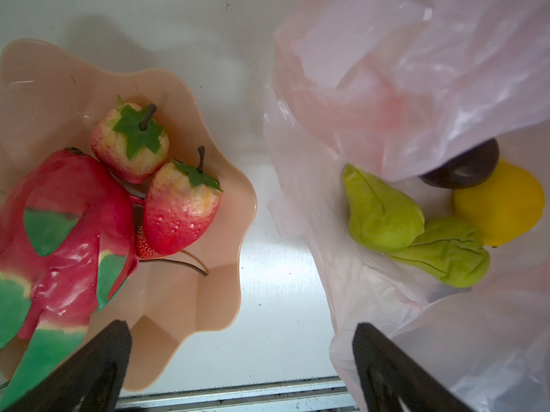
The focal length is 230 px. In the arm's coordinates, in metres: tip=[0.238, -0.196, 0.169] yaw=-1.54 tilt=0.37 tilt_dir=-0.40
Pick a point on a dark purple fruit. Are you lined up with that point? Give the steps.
Dark purple fruit: at (469, 169)
Going straight down, the gripper lands at: (222, 246)
Gap right in the image ≈ 0.227 m
Gap up in the image ≈ 0.064 m
Image right, in the arm's axes = (cos(yaw), sin(yaw)) = (cos(-1.54), sin(-1.54)) = (0.031, -1.000)
Image up, in the arm's axes = (-sin(yaw), cos(yaw)) = (1.000, 0.031)
Move = gap right × image right + gap up × image up = 0.227 × (0.031, -1.000) + 0.064 × (1.000, 0.031) = (0.071, -0.225) m
Goal = tip + move = (0.238, -0.196) + (0.071, -0.225) = (0.309, -0.421) m
Distance to move = √(0.071² + (-0.225)²) = 0.236 m
Lined up (within 0.02 m)? 0.236 ≥ 0.02, so no
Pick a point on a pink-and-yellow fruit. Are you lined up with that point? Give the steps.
Pink-and-yellow fruit: at (130, 139)
Going straight down, the gripper lands at: (222, 246)
Gap right in the image ≈ -0.063 m
Gap up in the image ≈ 0.083 m
Image right, in the arm's axes = (cos(yaw), sin(yaw)) = (cos(-1.54), sin(-1.54)) = (0.031, -1.000)
Image up, in the arm's axes = (-sin(yaw), cos(yaw)) = (1.000, 0.031)
Move = gap right × image right + gap up × image up = -0.063 × (0.031, -1.000) + 0.083 × (1.000, 0.031) = (0.081, 0.066) m
Goal = tip + move = (0.238, -0.196) + (0.081, 0.066) = (0.319, -0.130) m
Distance to move = √(0.081² + 0.066²) = 0.104 m
Lined up (within 0.02 m)? 0.104 ≥ 0.02, so no
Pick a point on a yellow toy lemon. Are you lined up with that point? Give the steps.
Yellow toy lemon: at (501, 206)
Going straight down, the gripper lands at: (222, 246)
Gap right in the image ≈ 0.275 m
Gap up in the image ≈ 0.030 m
Image right, in the arm's axes = (cos(yaw), sin(yaw)) = (cos(-1.54), sin(-1.54)) = (0.031, -1.000)
Image up, in the arm's axes = (-sin(yaw), cos(yaw)) = (1.000, 0.031)
Move = gap right × image right + gap up × image up = 0.275 × (0.031, -1.000) + 0.030 × (1.000, 0.031) = (0.039, -0.274) m
Goal = tip + move = (0.238, -0.196) + (0.039, -0.274) = (0.277, -0.470) m
Distance to move = √(0.039² + (-0.274)²) = 0.277 m
Lined up (within 0.02 m)? 0.277 ≥ 0.02, so no
